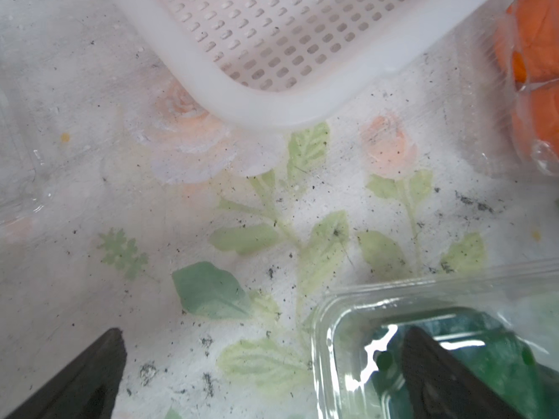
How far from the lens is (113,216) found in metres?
0.178

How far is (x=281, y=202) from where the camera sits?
19.4 cm

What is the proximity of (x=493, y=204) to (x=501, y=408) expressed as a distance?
7.50 inches

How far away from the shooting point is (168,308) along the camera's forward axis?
17.6 centimetres

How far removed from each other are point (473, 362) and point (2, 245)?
272mm

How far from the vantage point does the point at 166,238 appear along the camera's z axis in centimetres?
18.1

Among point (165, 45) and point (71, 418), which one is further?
point (165, 45)

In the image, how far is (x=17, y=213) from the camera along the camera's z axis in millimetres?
170

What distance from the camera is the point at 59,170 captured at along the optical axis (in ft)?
0.577

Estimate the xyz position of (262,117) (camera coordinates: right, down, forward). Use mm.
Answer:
(-6, -31, 98)

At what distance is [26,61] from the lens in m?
0.180

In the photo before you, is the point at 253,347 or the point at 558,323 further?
the point at 558,323

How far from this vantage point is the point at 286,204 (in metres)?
0.195

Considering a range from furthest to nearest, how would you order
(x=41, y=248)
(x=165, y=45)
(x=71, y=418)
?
(x=41, y=248) → (x=165, y=45) → (x=71, y=418)

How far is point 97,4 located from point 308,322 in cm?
25.8

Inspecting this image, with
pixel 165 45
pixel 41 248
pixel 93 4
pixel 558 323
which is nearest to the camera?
pixel 165 45

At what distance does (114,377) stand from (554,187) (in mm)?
303

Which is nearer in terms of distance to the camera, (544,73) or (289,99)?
(289,99)

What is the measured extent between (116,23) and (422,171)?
0.246 m

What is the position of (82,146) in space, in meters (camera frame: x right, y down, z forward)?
(-0.130, -0.039, 0.179)

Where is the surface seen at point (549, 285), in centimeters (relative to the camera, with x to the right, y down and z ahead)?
(19.3, 5.0, 21.6)

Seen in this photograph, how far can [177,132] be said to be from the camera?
19.0 cm

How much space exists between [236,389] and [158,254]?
0.295 feet
